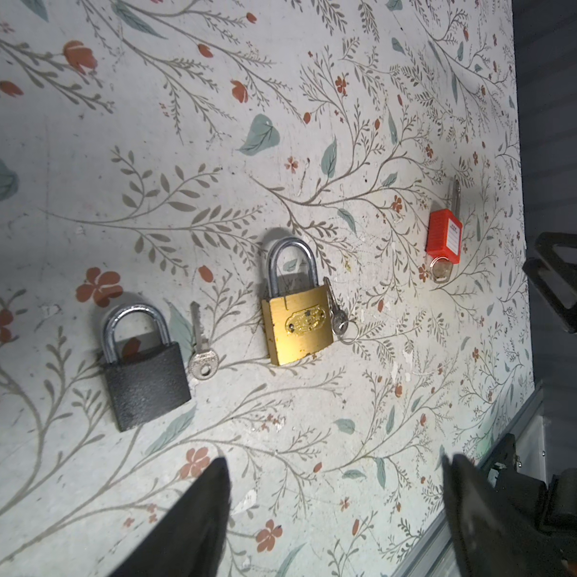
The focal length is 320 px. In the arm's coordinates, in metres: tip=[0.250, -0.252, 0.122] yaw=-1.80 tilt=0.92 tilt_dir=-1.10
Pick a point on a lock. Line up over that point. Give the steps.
Lock: at (146, 379)
Spot straight below the gripper: (186, 405)
Error right in the picture: about -0.024 m
Error up in the picture: about 0.017 m
Picture right, in the arm's axes = (cos(yaw), sin(yaw)) = (cos(-1.80), sin(-1.80)) = (-0.227, -0.974)
Picture up, in the arm's axes = (-sin(yaw), cos(yaw)) = (0.974, -0.227)
Move = error right * picture right + error up * picture up = -0.024 * (-0.227, -0.974) + 0.017 * (0.974, -0.227) = (0.022, 0.020) m
Target = tip + move = (0.250, -0.252) + (0.022, 0.020) = (0.272, -0.232) m
Distance to move = sqrt(0.022^2 + 0.020^2) = 0.030 m
Lined up before the move (within 0.02 m)? 0.030 >= 0.02, so no
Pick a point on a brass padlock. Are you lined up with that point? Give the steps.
Brass padlock: at (297, 315)
Spot straight below the gripper: (186, 405)
Error right in the picture: about 0.059 m
Error up in the picture: about 0.043 m
Picture right, in the arm's axes = (cos(yaw), sin(yaw)) = (cos(-1.80), sin(-1.80)) = (-0.227, -0.974)
Picture up, in the arm's axes = (-sin(yaw), cos(yaw)) = (0.974, -0.227)
Move = error right * picture right + error up * picture up = 0.059 * (-0.227, -0.974) + 0.043 * (0.974, -0.227) = (0.028, -0.067) m
Target = tip + move = (0.250, -0.252) + (0.028, -0.067) = (0.278, -0.319) m
Distance to move = sqrt(0.028^2 + (-0.067)^2) = 0.073 m
Lined up (within 0.02 m)? 0.073 >= 0.02, so no
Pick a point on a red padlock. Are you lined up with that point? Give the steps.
Red padlock: at (445, 227)
Spot straight below the gripper: (186, 405)
Error right in the picture: about 0.246 m
Error up in the picture: about 0.128 m
Picture right, in the arm's axes = (cos(yaw), sin(yaw)) = (cos(-1.80), sin(-1.80)) = (-0.227, -0.974)
Picture up, in the arm's axes = (-sin(yaw), cos(yaw)) = (0.974, -0.227)
Move = error right * picture right + error up * picture up = 0.246 * (-0.227, -0.974) + 0.128 * (0.974, -0.227) = (0.069, -0.269) m
Target = tip + move = (0.250, -0.252) + (0.069, -0.269) = (0.319, -0.521) m
Distance to move = sqrt(0.069^2 + (-0.269)^2) = 0.278 m
Lined up (within 0.02 m)? 0.278 >= 0.02, so no
